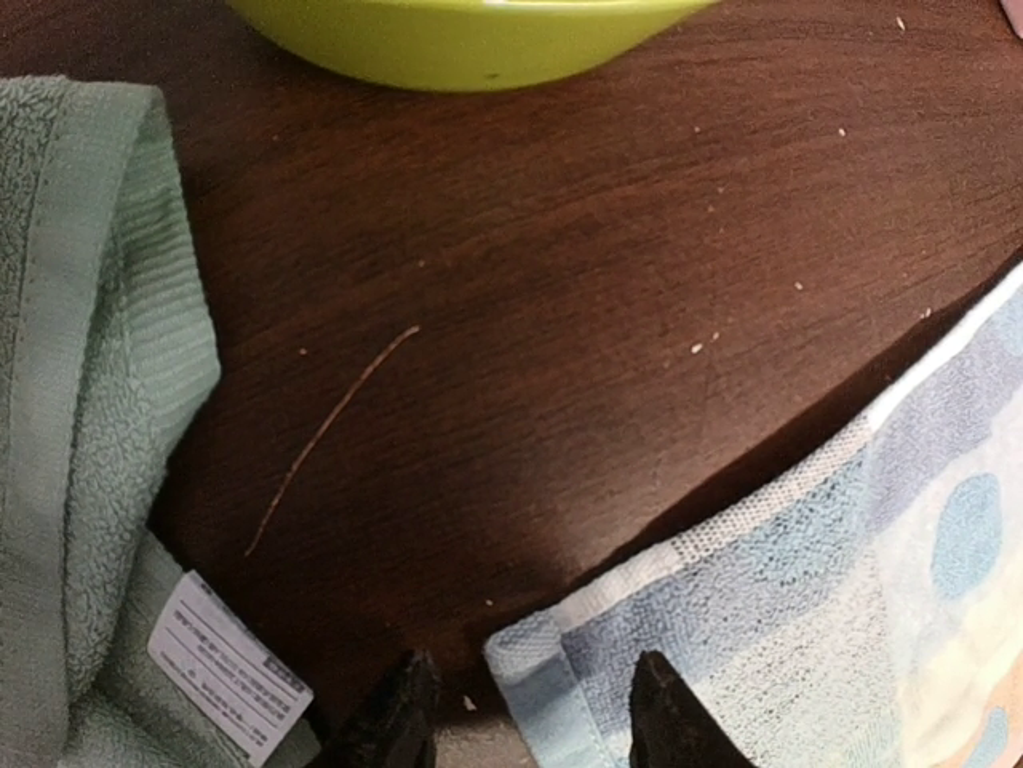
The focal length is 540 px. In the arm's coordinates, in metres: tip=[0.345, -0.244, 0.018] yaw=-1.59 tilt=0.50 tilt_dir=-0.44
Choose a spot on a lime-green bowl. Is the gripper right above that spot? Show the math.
Lime-green bowl: at (406, 44)
Where the gripper would land: (521, 662)
Gap right in the picture ≈ -0.025 m
Gap up in the picture ≈ 0.099 m
Picture right, in the arm's axes = (cos(yaw), sin(yaw)) = (cos(-1.59), sin(-1.59)) = (-0.019, -1.000)
Picture up, in the arm's axes = (-sin(yaw), cos(yaw)) = (1.000, -0.019)
Move = gap right × picture right + gap up × picture up = -0.025 × (-0.019, -1.000) + 0.099 × (1.000, -0.019) = (0.099, 0.023) m
Target = tip + move = (0.345, -0.244) + (0.099, 0.023) = (0.444, -0.221) m
Distance to move = √(0.099² + 0.023²) = 0.102 m
Lined up (within 0.02 m)? 0.102 ≥ 0.02, so no
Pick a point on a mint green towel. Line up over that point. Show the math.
Mint green towel: at (107, 352)
Where the gripper would land: (521, 662)
Gap right in the picture ≈ -0.076 m
Gap up in the picture ≈ 0.061 m
Picture right, in the arm's axes = (cos(yaw), sin(yaw)) = (cos(-1.59), sin(-1.59)) = (-0.019, -1.000)
Picture up, in the arm's axes = (-sin(yaw), cos(yaw)) = (1.000, -0.019)
Move = gap right × picture right + gap up × picture up = -0.076 × (-0.019, -1.000) + 0.061 × (1.000, -0.019) = (0.062, 0.075) m
Target = tip + move = (0.345, -0.244) + (0.062, 0.075) = (0.407, -0.169) m
Distance to move = √(0.062² + 0.075²) = 0.097 m
Already lined up (within 0.02 m)? 0.097 ≥ 0.02, so no
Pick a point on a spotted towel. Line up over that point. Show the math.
Spotted towel: at (839, 620)
Where the gripper would land: (521, 662)
Gap right in the picture ≈ 0.087 m
Gap up in the picture ≈ -0.004 m
Picture right, in the arm's axes = (cos(yaw), sin(yaw)) = (cos(-1.59), sin(-1.59)) = (-0.019, -1.000)
Picture up, in the arm's axes = (-sin(yaw), cos(yaw)) = (1.000, -0.019)
Move = gap right × picture right + gap up × picture up = 0.087 × (-0.019, -1.000) + (-0.004) × (1.000, -0.019) = (-0.006, -0.087) m
Target = tip + move = (0.345, -0.244) + (-0.006, -0.087) = (0.339, -0.331) m
Distance to move = √((-0.006)² + (-0.087)²) = 0.087 m
Already lined up (within 0.02 m)? 0.087 ≥ 0.02, so no
